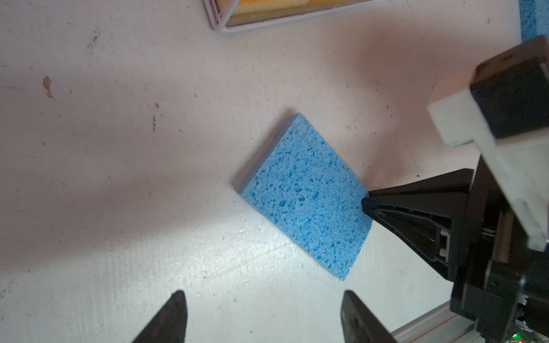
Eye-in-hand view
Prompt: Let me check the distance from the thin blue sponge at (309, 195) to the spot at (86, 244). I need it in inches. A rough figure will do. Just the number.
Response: 6

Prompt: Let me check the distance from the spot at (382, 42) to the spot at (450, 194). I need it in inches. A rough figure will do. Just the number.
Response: 6

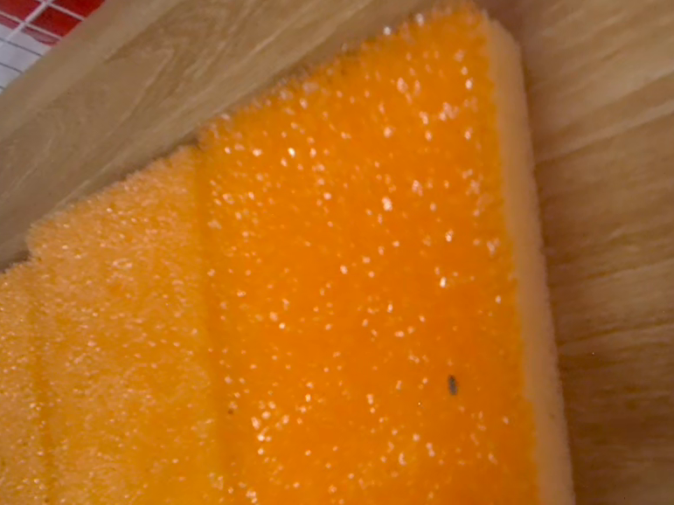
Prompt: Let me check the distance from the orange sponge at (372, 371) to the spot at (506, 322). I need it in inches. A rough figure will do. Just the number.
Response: 1

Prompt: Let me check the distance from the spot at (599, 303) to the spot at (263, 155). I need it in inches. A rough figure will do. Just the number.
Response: 3

